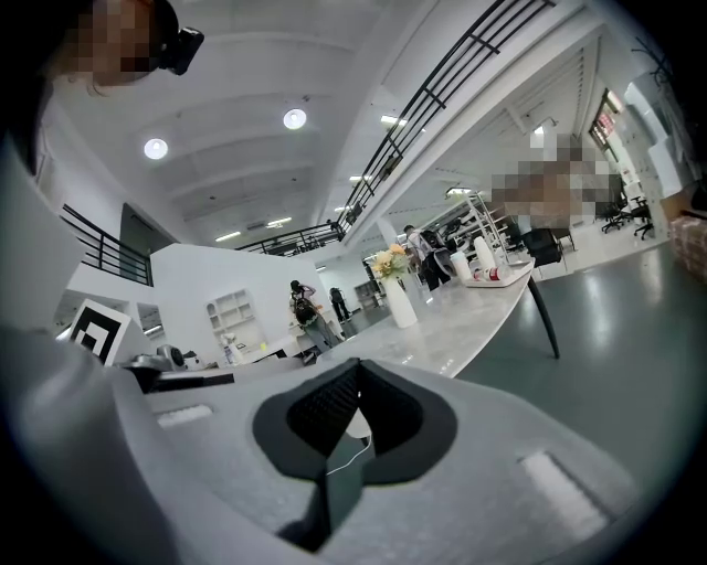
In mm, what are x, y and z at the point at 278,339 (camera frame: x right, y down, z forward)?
(-1753, 1397, 3396)

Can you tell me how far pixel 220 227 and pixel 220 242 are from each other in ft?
4.111

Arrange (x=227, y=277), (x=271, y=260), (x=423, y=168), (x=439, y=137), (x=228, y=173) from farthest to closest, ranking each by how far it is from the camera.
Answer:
(x=228, y=173), (x=271, y=260), (x=227, y=277), (x=423, y=168), (x=439, y=137)

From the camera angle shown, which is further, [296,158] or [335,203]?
[335,203]

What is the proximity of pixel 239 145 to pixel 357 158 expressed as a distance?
425.5 cm

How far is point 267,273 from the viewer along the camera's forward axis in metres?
3.625

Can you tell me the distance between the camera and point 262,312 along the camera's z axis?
3.358 m

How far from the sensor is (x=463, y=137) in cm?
184.2

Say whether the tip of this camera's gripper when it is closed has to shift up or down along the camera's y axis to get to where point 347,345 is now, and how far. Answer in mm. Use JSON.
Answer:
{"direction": "down", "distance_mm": 293}

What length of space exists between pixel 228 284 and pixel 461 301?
4.109 m

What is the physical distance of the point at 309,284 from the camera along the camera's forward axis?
4031mm

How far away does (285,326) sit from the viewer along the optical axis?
139.40 inches

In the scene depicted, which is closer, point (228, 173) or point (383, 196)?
point (383, 196)

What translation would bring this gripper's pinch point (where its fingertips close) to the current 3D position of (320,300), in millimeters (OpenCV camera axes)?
(-901, 540, 3936)

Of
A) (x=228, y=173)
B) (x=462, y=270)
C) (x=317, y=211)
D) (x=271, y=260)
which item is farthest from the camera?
(x=317, y=211)

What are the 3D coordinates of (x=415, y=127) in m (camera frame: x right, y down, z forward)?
(1.178, -3.033, 2.620)

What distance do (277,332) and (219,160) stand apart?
5.456 meters

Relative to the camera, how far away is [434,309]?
2.454 feet

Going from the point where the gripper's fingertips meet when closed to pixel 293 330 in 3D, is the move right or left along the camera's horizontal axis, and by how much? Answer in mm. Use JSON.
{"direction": "left", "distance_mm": 1454}

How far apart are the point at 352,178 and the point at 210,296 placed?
697.2 centimetres

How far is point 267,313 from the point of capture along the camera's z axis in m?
3.412

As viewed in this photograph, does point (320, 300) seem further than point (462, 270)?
Yes

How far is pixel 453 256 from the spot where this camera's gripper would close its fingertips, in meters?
0.981

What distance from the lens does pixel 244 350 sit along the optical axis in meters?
2.903

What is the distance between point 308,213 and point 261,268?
6.322 metres

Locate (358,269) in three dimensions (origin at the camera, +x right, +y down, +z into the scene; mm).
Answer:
(33, -311, 7474)

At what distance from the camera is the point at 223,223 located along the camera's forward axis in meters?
6.218
